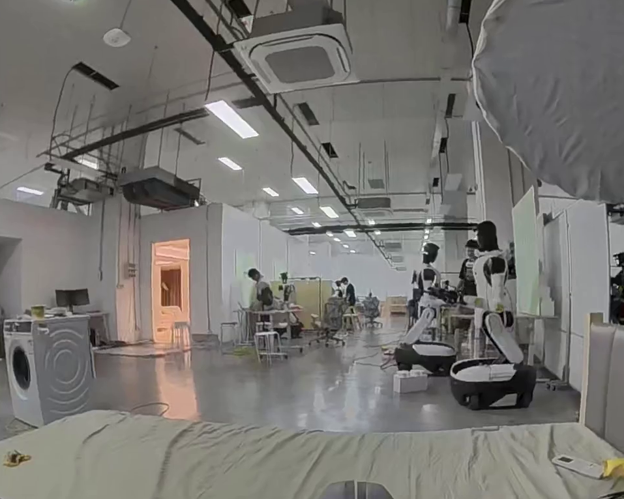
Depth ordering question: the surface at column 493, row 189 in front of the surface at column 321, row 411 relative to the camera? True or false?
False
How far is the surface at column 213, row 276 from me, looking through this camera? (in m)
Roughly 7.63 metres
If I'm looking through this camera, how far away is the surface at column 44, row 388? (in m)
Roughly 2.20 metres
